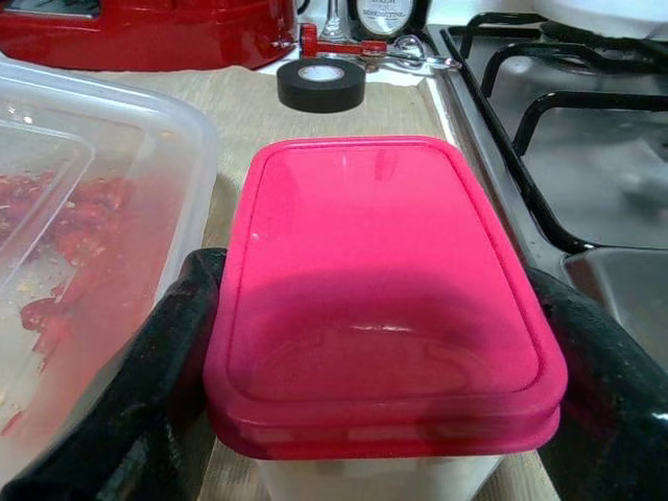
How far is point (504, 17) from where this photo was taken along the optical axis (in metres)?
0.38

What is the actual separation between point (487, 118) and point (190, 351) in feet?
0.90

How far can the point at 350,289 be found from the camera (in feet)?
0.26

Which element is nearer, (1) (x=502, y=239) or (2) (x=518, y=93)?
(1) (x=502, y=239)

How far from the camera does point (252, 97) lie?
322mm

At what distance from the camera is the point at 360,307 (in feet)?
0.25

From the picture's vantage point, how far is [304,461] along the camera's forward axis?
0.07 meters

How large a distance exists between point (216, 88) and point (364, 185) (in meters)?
0.27

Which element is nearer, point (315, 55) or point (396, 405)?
point (396, 405)

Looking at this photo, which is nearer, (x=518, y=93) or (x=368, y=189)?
(x=368, y=189)

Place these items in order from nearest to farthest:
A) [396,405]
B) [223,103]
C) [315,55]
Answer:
1. [396,405]
2. [223,103]
3. [315,55]

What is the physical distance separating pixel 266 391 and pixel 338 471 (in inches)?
0.71

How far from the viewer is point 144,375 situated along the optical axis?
57mm

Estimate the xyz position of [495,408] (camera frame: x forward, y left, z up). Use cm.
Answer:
(5.9, -2.3, -2.3)

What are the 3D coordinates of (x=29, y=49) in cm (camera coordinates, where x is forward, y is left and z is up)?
(36.0, 25.5, 16.3)

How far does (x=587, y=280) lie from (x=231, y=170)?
18.3cm

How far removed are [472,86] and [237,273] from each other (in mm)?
308

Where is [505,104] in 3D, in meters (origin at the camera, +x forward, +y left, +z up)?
(0.300, -0.125, 0.098)

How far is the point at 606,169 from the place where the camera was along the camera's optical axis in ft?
0.76

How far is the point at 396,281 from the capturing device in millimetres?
79

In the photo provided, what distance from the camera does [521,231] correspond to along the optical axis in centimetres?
19.4

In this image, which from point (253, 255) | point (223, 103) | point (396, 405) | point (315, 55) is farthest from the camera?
point (315, 55)

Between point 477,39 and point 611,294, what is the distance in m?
0.33
